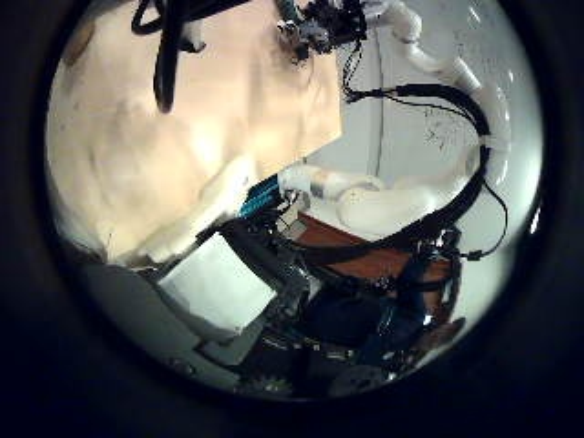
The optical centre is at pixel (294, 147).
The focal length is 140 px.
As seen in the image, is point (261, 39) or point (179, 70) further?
point (261, 39)

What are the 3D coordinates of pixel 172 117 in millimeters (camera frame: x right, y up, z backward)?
(-217, 54, -191)

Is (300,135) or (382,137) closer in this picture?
(300,135)

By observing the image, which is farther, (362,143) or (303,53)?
(362,143)

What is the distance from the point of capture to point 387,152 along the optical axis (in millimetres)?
1017

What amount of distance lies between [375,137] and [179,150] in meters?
1.230

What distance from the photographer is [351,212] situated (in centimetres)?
25.4

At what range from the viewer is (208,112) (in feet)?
0.795

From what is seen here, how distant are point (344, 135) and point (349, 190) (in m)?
1.018

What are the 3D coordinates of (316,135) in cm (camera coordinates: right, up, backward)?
(8.9, 4.7, -54.3)

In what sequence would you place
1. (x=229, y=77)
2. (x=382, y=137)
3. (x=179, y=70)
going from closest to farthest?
(x=179, y=70)
(x=229, y=77)
(x=382, y=137)

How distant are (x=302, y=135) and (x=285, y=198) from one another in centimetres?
23.5

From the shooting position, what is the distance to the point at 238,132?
298 millimetres

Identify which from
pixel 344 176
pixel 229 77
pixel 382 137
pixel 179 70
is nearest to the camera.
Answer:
pixel 179 70

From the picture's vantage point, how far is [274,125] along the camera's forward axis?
37.5 cm

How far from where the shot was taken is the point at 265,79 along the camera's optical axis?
32.9cm

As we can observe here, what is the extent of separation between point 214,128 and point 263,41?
260 mm

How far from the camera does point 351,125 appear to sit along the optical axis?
1151 mm

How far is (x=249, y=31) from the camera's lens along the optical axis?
0.265 m

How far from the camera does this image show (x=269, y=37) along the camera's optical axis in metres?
0.311

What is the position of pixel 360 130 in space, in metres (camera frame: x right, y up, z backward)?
(0.570, 0.149, -1.118)

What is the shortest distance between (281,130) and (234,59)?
0.737 feet

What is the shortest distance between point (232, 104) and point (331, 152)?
3.972 ft
